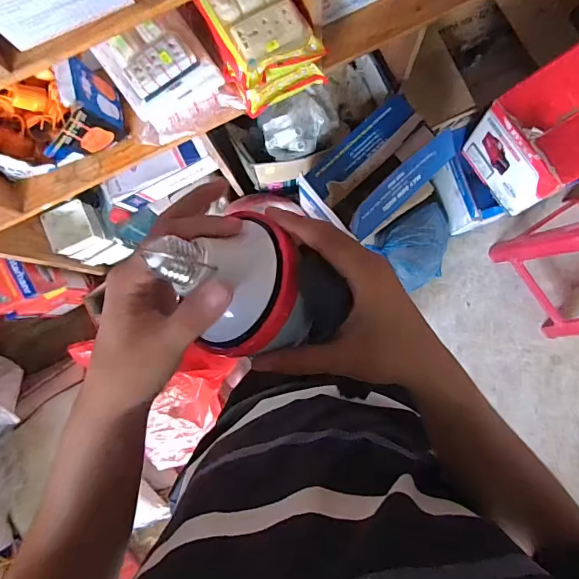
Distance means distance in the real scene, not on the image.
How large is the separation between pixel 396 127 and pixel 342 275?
760 millimetres

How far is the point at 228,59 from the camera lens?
642 mm

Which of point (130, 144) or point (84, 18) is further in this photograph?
point (130, 144)

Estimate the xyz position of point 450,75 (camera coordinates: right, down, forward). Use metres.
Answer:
(0.381, -0.507, 0.960)

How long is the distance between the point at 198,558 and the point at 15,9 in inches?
20.94

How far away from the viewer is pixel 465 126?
1.03 meters

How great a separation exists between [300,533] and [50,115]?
731mm

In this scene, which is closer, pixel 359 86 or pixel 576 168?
pixel 576 168

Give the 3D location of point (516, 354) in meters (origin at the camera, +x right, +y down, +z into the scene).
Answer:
(0.714, 0.200, 1.322)

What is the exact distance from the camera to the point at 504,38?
3.265 feet

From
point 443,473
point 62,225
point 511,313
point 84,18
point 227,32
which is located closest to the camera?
point 443,473

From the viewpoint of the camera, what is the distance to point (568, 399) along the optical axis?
1302 mm

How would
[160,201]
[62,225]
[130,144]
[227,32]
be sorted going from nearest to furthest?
1. [227,32]
2. [130,144]
3. [160,201]
4. [62,225]

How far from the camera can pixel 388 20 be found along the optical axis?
76.1cm

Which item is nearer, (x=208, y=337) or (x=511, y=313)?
(x=208, y=337)

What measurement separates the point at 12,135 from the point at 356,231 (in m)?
0.64

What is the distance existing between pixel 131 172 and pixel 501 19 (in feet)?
3.15

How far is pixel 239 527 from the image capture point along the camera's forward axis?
0.960 ft

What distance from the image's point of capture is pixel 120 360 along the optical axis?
264 millimetres

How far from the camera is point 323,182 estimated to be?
0.93 metres

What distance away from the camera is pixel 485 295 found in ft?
4.39

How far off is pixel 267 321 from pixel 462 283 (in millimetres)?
1212

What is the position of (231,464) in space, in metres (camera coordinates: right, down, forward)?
(-0.047, 0.146, 0.379)
